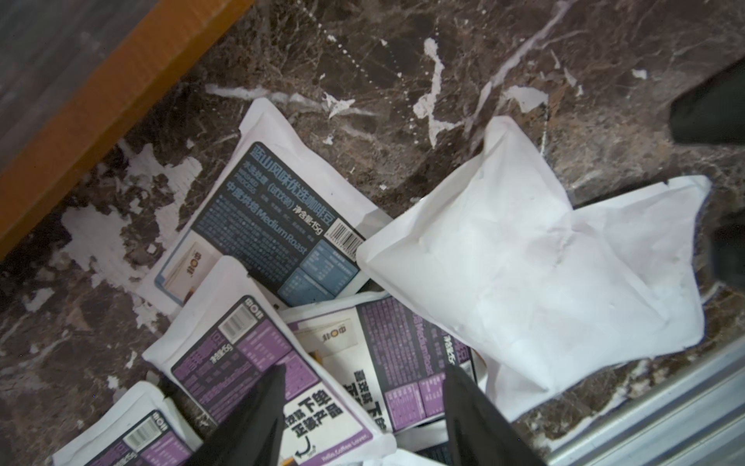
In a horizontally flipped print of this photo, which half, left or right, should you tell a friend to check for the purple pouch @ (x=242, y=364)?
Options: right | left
right

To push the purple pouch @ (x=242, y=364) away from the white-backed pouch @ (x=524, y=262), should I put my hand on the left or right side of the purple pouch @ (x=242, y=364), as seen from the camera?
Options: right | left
right

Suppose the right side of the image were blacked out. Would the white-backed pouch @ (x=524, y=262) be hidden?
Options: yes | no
yes

